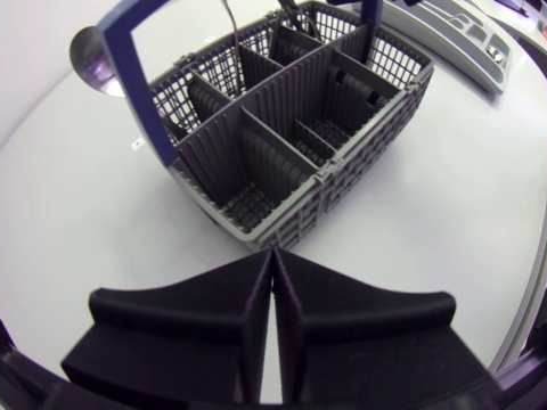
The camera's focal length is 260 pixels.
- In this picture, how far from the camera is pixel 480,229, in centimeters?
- ~22.8 cm.
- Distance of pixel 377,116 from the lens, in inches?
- ~5.8 in.
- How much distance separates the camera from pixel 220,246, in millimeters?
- ~243 mm.
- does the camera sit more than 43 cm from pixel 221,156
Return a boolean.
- False
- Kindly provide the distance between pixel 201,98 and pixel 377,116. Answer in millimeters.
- ~134 mm.
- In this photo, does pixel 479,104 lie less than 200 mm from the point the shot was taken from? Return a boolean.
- False
